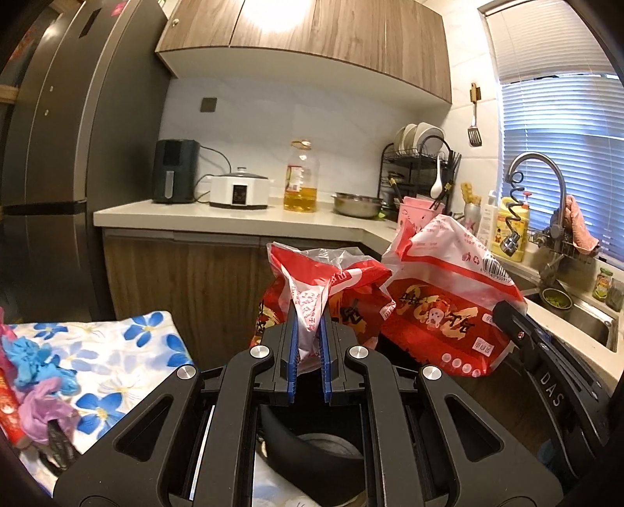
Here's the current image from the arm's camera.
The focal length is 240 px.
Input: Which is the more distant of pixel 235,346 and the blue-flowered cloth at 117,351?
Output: pixel 235,346
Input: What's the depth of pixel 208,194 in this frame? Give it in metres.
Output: ~1.09 m
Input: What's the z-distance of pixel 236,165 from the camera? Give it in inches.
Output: ~46 in
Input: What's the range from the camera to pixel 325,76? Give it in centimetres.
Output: ~100 cm
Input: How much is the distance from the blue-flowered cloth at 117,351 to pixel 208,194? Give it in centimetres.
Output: ~95 cm
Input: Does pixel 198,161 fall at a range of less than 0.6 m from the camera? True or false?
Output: false
